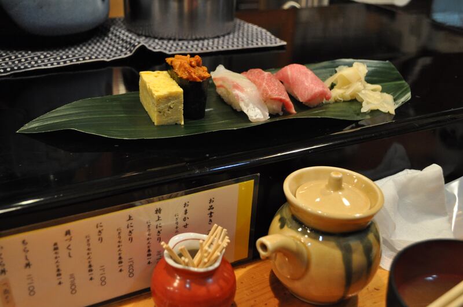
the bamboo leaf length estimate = 323 mm
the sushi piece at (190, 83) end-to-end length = 53 mm
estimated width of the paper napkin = 98 mm
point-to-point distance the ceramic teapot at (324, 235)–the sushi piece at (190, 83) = 166 mm
